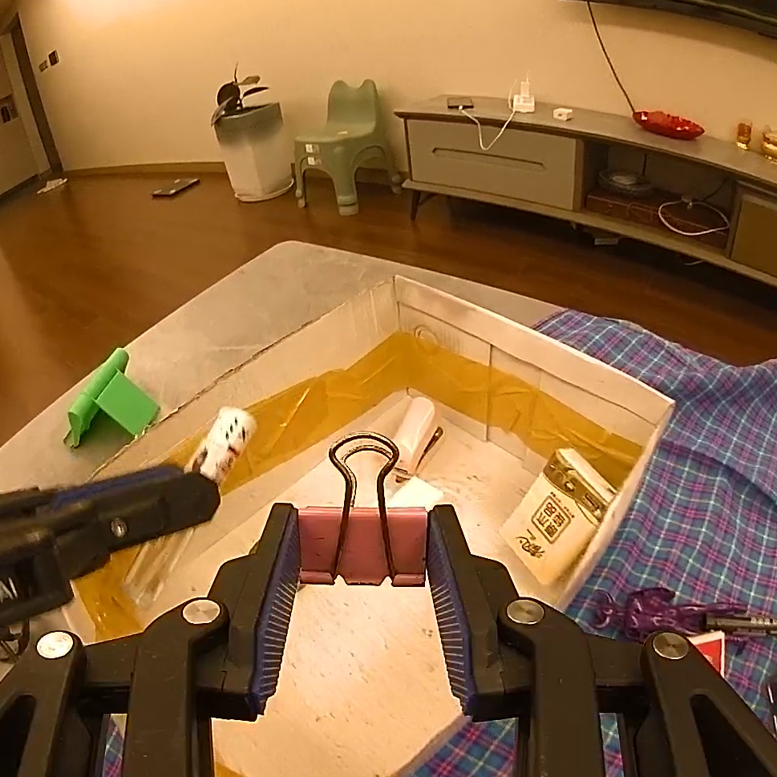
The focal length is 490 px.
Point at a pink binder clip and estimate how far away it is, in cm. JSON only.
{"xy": [368, 547], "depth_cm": 11.8}
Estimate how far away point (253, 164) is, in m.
2.109
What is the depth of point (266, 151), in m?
2.109
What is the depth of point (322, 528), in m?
0.119
